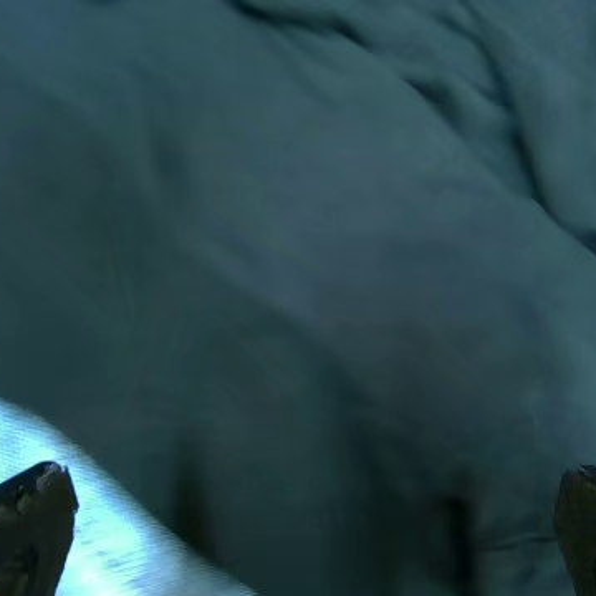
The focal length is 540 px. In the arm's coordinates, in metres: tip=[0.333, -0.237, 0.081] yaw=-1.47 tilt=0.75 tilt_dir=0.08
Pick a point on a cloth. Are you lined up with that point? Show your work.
Cloth: at (325, 240)
Where the gripper would land if lowered vertically: (309, 485)
Offset right in the image ≈ 0.005 m
Offset up in the image ≈ 0.077 m
Image right, in the arm's axes = (cos(yaw), sin(yaw)) = (cos(-1.47), sin(-1.47)) = (0.101, -0.995)
Image up, in the arm's axes = (-sin(yaw), cos(yaw)) = (0.995, 0.101)
Move = offset right * image right + offset up * image up = 0.005 * (0.101, -0.995) + 0.077 * (0.995, 0.101) = (0.077, 0.003) m
Goal = tip + move = (0.333, -0.237) + (0.077, 0.003) = (0.410, -0.234) m
Length of the move = sqrt(0.077^2 + 0.003^2) = 0.077 m
Lined up (within 0.02 m)? 0.077 >= 0.02, so no
